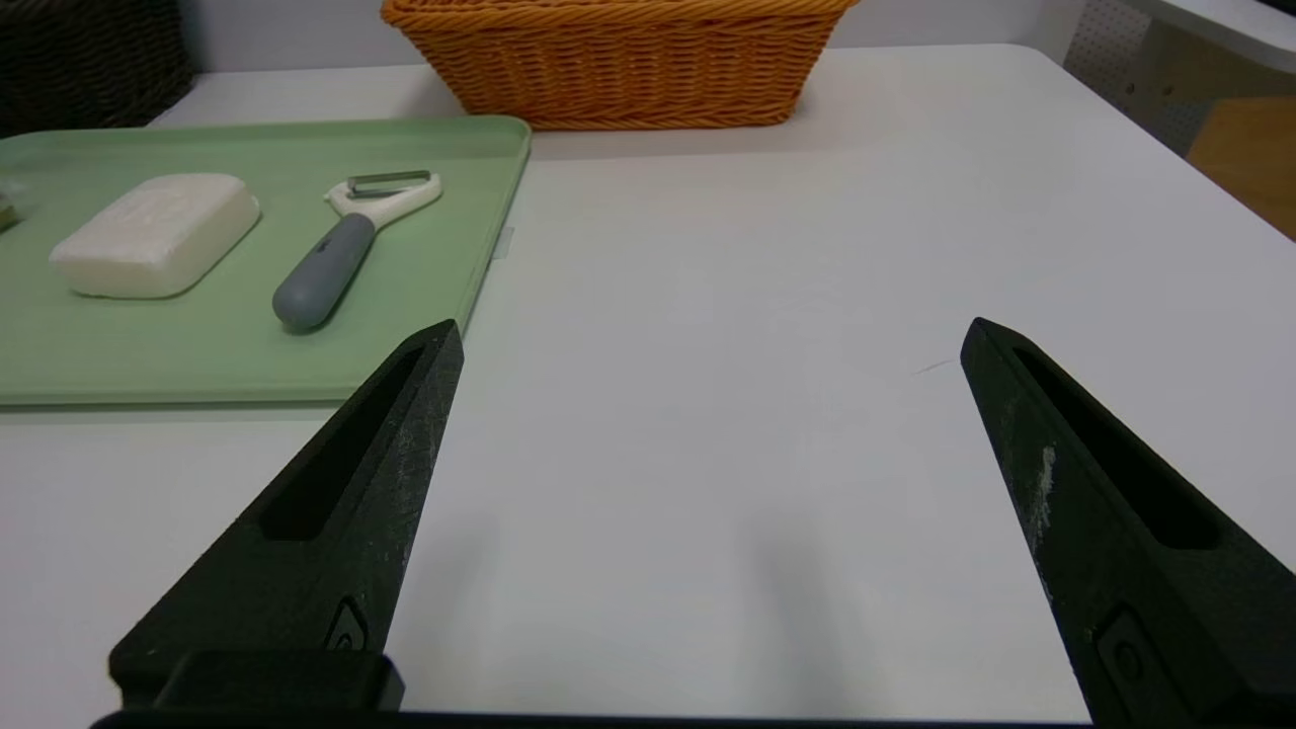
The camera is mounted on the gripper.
Question: Is the breadth of the white soap-like bar smaller than 5 cm? Reply YES or NO.
Answer: NO

Question: Report the depth value at the white soap-like bar. I need it in cm.
Answer: 30.8

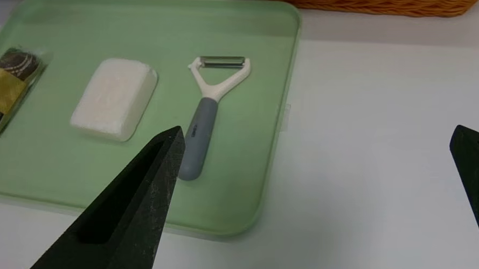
Question: Report the depth value at the white soap-like bar. I need it in cm.
Answer: 34.5

